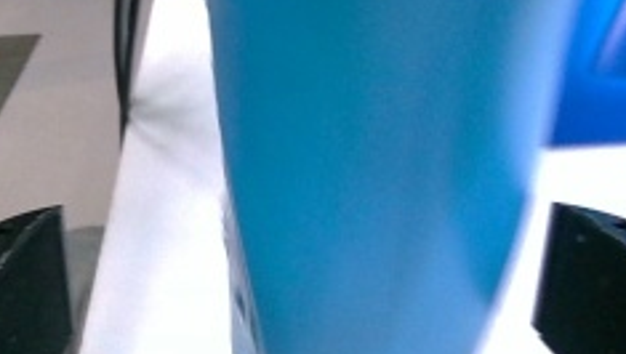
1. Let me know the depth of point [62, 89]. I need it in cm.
Approximately 144.0 centimeters
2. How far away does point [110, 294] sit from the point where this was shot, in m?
Approximately 0.258 meters
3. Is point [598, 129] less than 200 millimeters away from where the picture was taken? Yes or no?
No
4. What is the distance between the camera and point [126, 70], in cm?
Approximately 35.3 centimeters
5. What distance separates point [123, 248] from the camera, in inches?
Approximately 10.9 inches
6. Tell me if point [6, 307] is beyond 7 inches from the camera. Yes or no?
No
